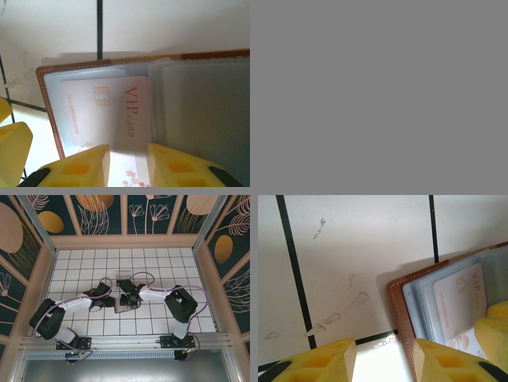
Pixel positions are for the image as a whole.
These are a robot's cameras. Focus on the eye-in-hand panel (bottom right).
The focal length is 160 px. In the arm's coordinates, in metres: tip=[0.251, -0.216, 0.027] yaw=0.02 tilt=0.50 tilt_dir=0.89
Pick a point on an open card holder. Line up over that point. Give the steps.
Open card holder: pixel (398, 308)
Going straight down, the gripper lands at: (375, 333)
Gap right in the image ≈ 0.014 m
Gap up in the image ≈ 0.020 m
Image right, in the arm's axes = (cos(yaw), sin(yaw)) = (cos(0.02), sin(0.02)) = (1.000, 0.020)
Image up, in the arm's axes = (-sin(yaw), cos(yaw)) = (-0.020, 1.000)
Move = gap right × image right + gap up × image up = 0.014 × (1.000, 0.020) + 0.020 × (-0.020, 1.000) = (0.014, 0.020) m
Goal = tip + move = (0.251, -0.216) + (0.014, 0.020) = (0.265, -0.196) m
Length of the move = √(0.014² + 0.020²) = 0.024 m
Already lined up (within 0.02 m)? 0.024 ≥ 0.02, so no
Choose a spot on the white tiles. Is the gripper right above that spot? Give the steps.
White tiles: pixel (355, 253)
Going straight down, the gripper lands at: (375, 333)
Gap right in the image ≈ -0.013 m
Gap up in the image ≈ 0.057 m
Image right, in the arm's axes = (cos(yaw), sin(yaw)) = (cos(0.02), sin(0.02)) = (1.000, 0.020)
Image up, in the arm's axes = (-sin(yaw), cos(yaw)) = (-0.020, 1.000)
Move = gap right × image right + gap up × image up = -0.013 × (1.000, 0.020) + 0.057 × (-0.020, 1.000) = (-0.014, 0.057) m
Goal = tip + move = (0.251, -0.216) + (-0.014, 0.057) = (0.237, -0.159) m
Length of the move = √((-0.014)² + 0.057²) = 0.059 m
Lined up (within 0.02 m)? 0.059 ≥ 0.02, so no
